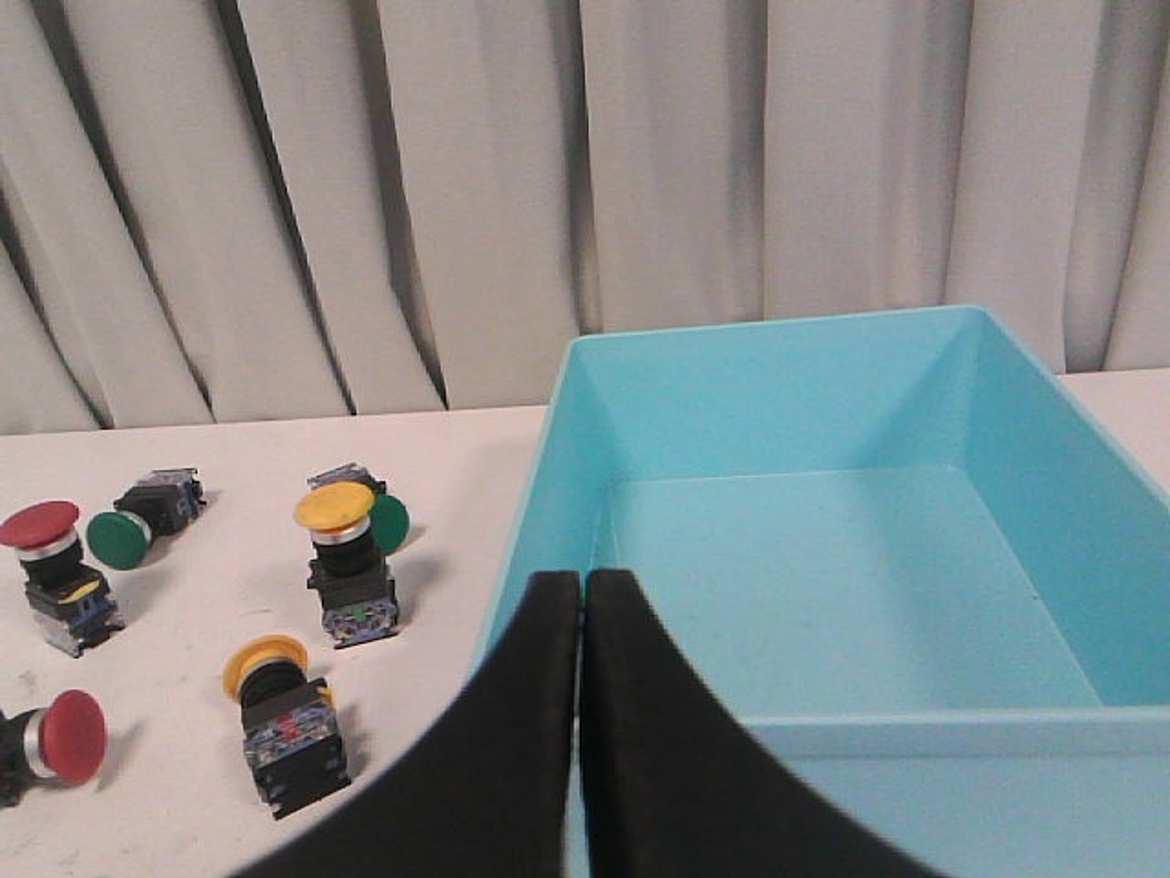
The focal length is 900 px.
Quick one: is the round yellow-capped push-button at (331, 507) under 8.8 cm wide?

yep

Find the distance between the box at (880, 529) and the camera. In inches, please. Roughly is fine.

around 20 in

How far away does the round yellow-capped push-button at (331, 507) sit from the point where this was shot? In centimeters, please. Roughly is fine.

around 44 cm

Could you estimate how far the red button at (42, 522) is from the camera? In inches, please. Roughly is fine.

around 19 in

